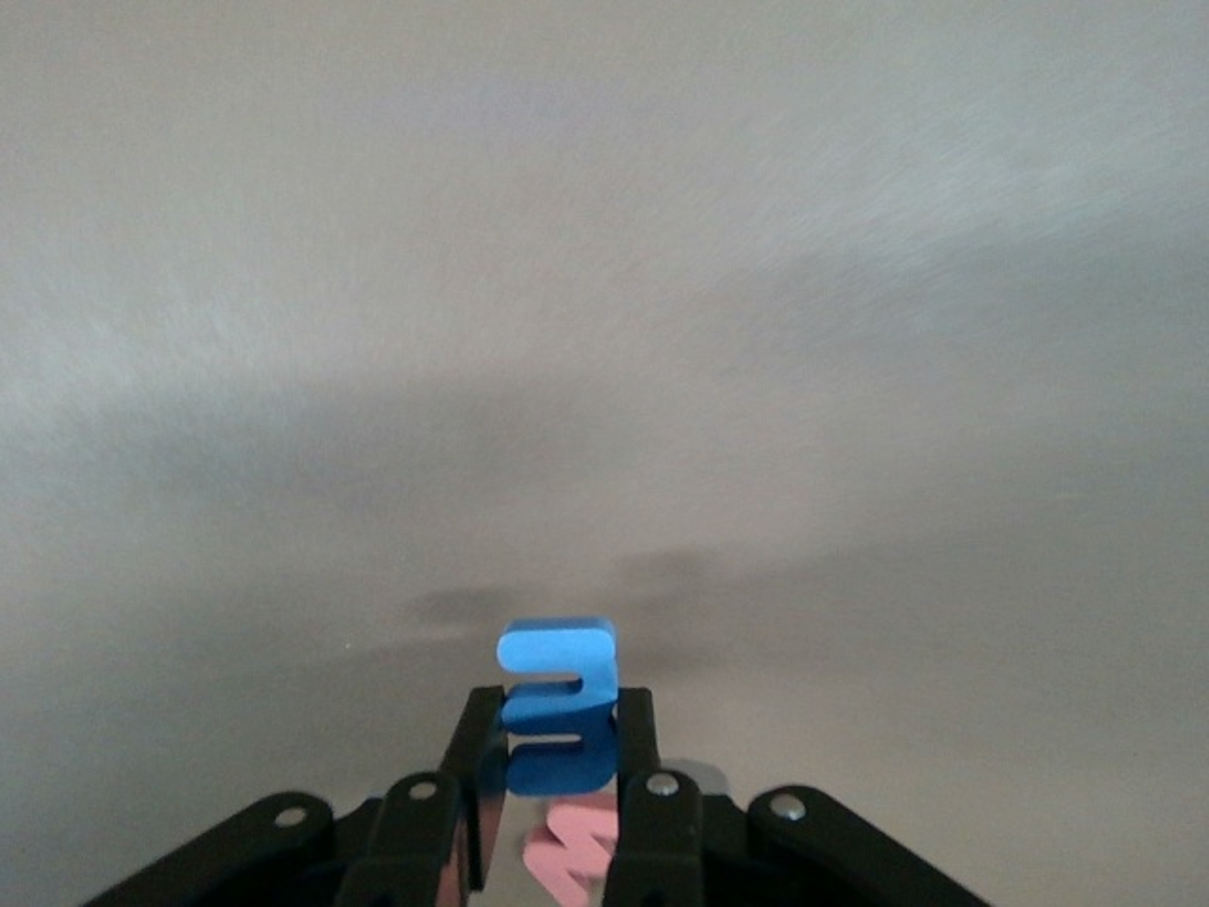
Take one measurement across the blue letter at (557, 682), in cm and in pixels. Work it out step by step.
Real size: about 3.7 cm
Edge pixels: (556, 618), (561, 794)
Apparent size = sqrt((561 - 556)^2 + (794 - 618)^2) = 176 px
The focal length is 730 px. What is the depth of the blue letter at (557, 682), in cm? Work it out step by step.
Depth = focal length * real size / apparent size = 730 * 3.7 / 176 = 15.3 cm
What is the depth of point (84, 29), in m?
0.179
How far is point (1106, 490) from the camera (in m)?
0.198
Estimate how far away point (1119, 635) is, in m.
0.206
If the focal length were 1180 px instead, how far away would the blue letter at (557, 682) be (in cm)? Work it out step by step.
Depth = focal length * real size / apparent size = 1180 * 3.7 / 176 = 24.8 cm
